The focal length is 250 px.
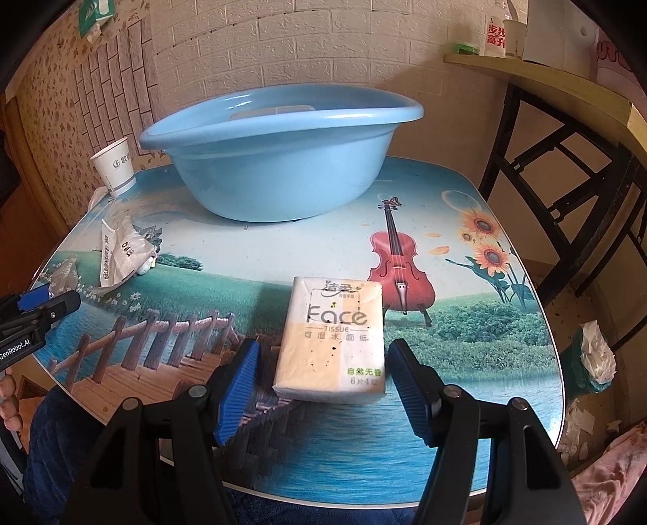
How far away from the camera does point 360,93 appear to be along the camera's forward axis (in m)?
0.232

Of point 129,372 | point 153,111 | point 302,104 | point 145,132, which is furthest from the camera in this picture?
point 153,111

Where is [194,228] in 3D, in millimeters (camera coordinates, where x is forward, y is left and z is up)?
(198, 117, 44)

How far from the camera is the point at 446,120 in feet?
1.712

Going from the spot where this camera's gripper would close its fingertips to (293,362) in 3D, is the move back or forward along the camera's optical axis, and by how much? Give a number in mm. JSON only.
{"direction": "back", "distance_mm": 29}

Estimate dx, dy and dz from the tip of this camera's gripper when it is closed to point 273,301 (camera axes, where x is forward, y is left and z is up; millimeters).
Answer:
(17, 31, 22)

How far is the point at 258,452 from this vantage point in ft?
0.294

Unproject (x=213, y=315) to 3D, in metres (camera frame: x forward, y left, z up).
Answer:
(0.139, 0.067, -0.023)

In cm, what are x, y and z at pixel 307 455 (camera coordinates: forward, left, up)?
(9.0, 0.7, -8.0)

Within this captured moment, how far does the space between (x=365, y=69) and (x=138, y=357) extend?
0.716 m

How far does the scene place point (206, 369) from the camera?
116 millimetres

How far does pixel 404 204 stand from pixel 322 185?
0.095 metres

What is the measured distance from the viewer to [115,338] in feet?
0.404

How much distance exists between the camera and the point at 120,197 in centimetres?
27.1

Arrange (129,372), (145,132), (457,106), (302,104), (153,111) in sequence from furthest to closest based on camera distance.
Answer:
(153,111), (457,106), (302,104), (145,132), (129,372)

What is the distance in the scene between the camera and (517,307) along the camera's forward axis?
139 mm

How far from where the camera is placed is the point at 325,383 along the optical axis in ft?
0.310

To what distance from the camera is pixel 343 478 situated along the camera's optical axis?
0.082 meters

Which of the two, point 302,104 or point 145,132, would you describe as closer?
point 145,132

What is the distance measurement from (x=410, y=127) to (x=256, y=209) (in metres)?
0.613

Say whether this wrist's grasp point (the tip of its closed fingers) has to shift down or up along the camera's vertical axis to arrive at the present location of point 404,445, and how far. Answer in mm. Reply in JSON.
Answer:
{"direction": "down", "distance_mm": 41}

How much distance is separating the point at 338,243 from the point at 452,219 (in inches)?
4.60

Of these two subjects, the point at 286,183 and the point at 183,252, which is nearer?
the point at 286,183

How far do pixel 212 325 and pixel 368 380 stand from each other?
0.094 metres

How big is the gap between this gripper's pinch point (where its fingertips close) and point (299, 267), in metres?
0.058

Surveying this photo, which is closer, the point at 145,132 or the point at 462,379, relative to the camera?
the point at 462,379

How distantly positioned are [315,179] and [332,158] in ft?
0.061
